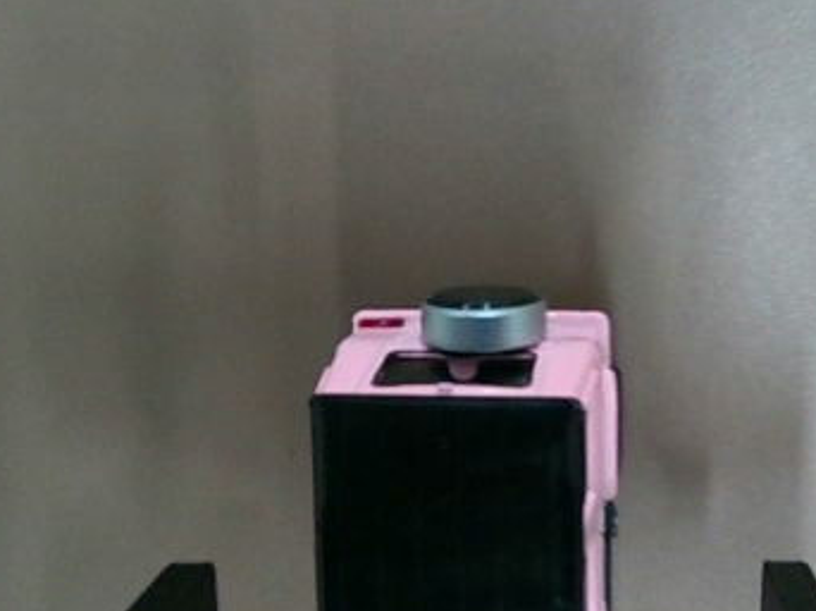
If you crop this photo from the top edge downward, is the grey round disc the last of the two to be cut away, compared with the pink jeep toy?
no
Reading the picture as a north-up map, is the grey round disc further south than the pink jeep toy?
no
